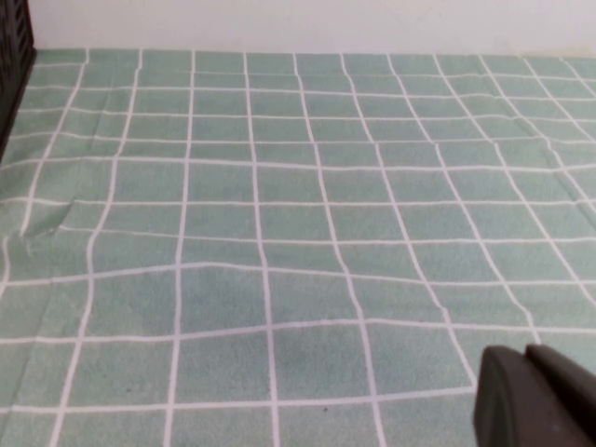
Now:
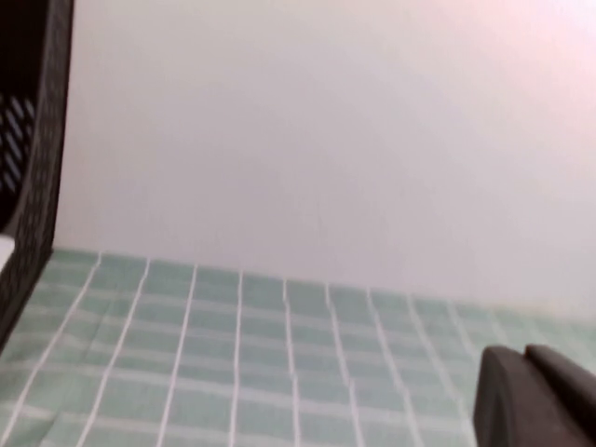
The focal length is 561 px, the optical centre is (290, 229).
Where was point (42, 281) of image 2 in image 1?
[31, 84]
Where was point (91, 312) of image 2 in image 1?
[89, 107]
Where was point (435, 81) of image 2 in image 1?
out of view
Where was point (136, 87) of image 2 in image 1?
out of view
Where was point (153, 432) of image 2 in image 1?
[174, 206]
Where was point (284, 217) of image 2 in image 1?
out of view
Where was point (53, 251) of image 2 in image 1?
[37, 52]
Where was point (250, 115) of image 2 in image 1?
out of view
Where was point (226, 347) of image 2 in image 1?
[239, 126]
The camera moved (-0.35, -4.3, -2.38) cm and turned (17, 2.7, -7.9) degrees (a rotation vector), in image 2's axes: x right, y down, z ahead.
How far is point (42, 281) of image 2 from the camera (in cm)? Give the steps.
Same point in image 1: (31, 84)
Lens distortion: small
Corrected for the turn = (31, 84) rotated by (-17, -2.7, 7.9) degrees = (20, 217)
Parallax in y = 217 - 281 = -64 px
Pixels from centre = 217 - 229 = -12 px
Depth = (focal length * move down - pixels from centre * move ahead) / parallax = (561 * (-4.3) - (-12) * (-2.38)) / (-64) = (-2412.3 - 28.56) / (-64) = -2440.86 / (-64) = 38.1 cm
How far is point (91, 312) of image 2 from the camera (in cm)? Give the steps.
Same point in image 1: (89, 107)
Lens distortion: small
Corrected for the turn = (89, 107) rotated by (-17, -2.7, 7.9) degrees = (72, 246)
Parallax in y = 246 - 312 = -66 px
Pixels from centre = 246 - 229 = 17 px
Depth = (focal length * move down - pixels from centre * move ahead) / parallax = (561 * (-4.3) - 17 * (-2.38)) / (-66) = (-2412.3 - (-40.46)) / (-66) = -2371.84 / (-66) = 35.9 cm
